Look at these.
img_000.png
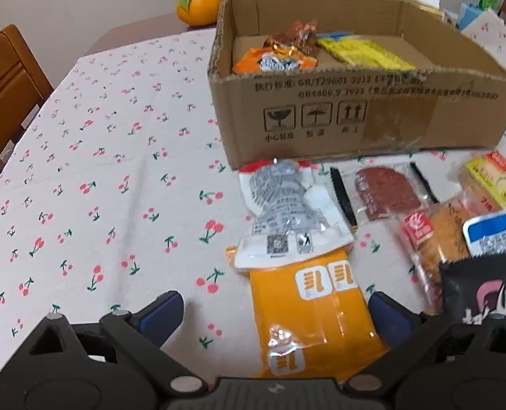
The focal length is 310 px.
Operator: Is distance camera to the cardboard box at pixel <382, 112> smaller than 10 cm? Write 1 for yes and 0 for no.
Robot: 0
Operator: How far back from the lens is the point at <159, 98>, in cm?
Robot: It's 29.9 cm away.
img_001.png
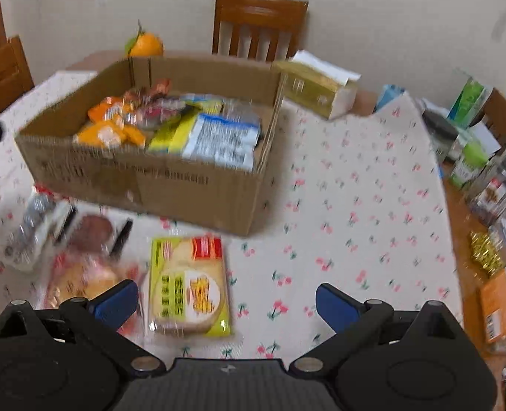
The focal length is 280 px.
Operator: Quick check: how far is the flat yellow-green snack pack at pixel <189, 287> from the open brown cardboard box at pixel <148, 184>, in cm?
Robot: Looks like 9.0 cm.
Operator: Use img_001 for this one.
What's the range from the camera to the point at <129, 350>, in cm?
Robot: That's 5.7 cm.
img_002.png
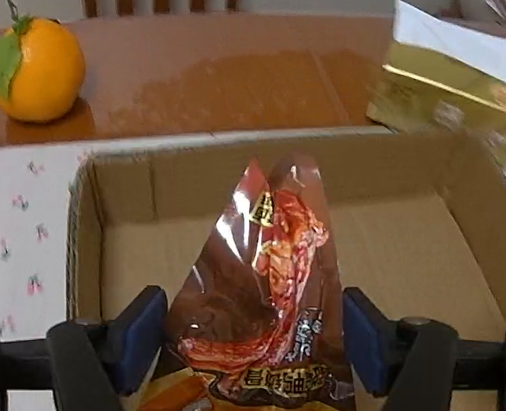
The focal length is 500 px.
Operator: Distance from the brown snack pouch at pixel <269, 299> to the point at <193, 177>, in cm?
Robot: Roughly 15.8 cm in a straight line.
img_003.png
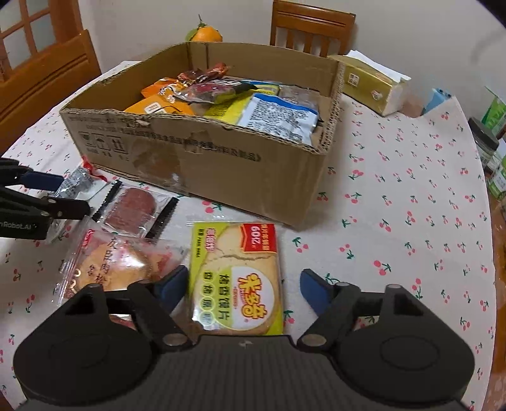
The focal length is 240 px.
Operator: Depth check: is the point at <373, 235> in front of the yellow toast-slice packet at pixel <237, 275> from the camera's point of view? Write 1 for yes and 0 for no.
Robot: 0
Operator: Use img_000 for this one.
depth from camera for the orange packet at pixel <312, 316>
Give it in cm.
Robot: Estimated at 12.8 cm.
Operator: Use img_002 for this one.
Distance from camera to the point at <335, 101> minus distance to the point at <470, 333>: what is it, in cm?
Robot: 14.5 cm behind.
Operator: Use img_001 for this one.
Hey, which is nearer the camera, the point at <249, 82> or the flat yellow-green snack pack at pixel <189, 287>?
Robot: That would be the flat yellow-green snack pack at pixel <189, 287>.
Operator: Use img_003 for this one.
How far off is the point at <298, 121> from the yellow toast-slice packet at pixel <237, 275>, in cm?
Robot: 16.4 cm
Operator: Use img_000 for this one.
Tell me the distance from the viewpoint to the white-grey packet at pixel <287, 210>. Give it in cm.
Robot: That's 17.2 cm.
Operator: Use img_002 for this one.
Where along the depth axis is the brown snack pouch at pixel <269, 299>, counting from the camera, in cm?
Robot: That's 14.0 cm.
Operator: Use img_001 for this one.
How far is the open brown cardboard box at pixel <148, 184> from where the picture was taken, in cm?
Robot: Roughly 21.5 cm.
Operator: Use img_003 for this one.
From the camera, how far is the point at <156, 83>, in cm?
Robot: Roughly 26.7 cm.
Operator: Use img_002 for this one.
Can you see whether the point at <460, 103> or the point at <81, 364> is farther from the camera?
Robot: The point at <460, 103> is further.
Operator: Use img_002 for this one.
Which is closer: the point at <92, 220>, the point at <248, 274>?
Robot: The point at <248, 274> is the nearer one.
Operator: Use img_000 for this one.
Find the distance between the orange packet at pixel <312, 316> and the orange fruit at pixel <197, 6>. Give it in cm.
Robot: Roughly 47.4 cm in a straight line.
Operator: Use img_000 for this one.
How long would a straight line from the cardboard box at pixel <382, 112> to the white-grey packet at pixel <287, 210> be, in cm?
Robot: Around 9.5 cm.
